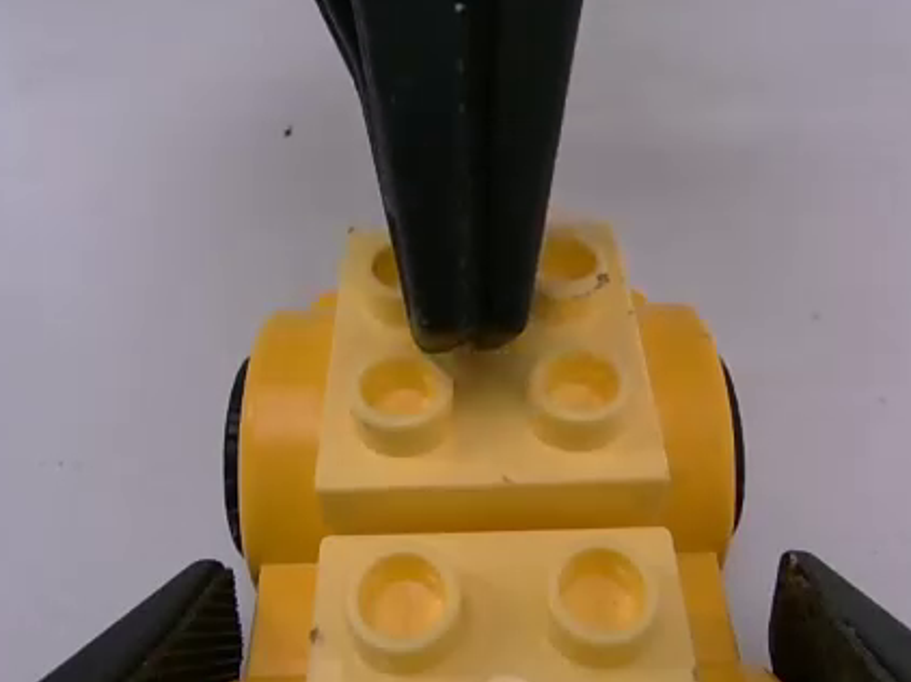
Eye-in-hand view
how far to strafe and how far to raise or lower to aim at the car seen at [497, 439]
0.0 cm left and 2.5 cm up

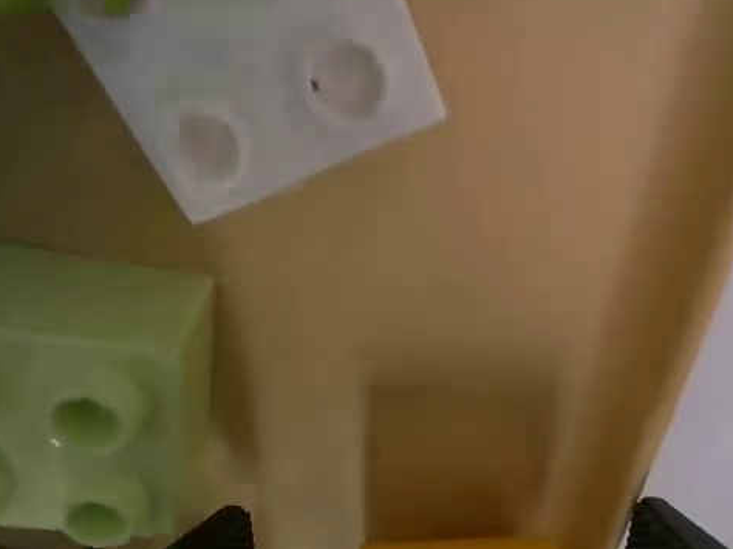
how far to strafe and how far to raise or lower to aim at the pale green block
4.2 cm left and 3.7 cm up

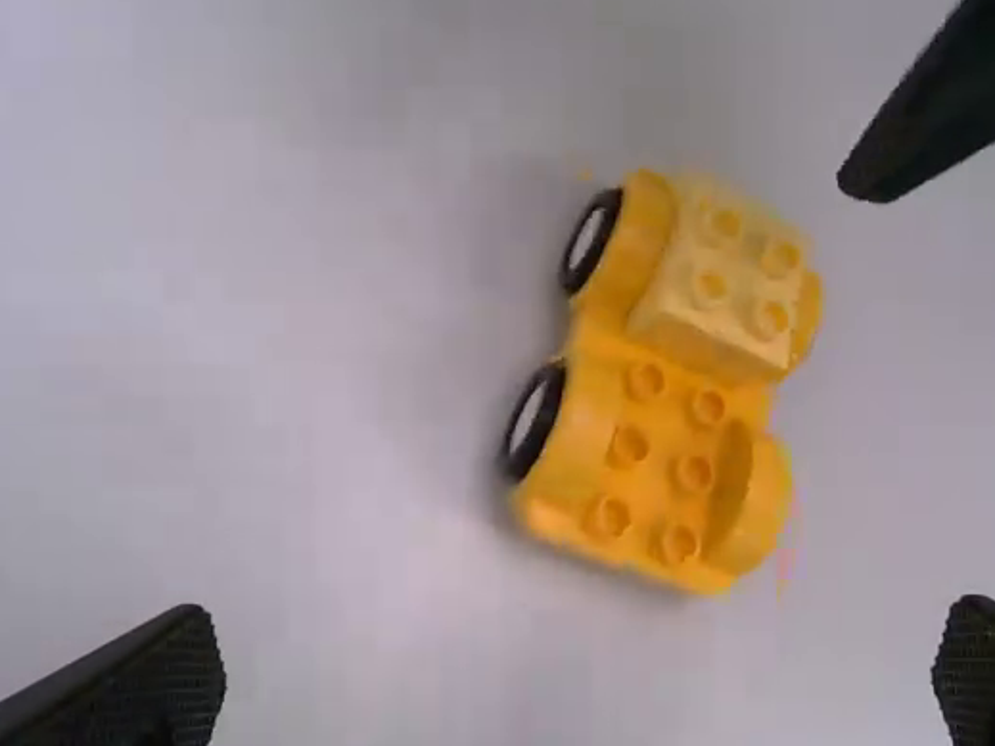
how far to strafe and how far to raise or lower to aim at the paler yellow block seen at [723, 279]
3.0 cm right and 2.1 cm up

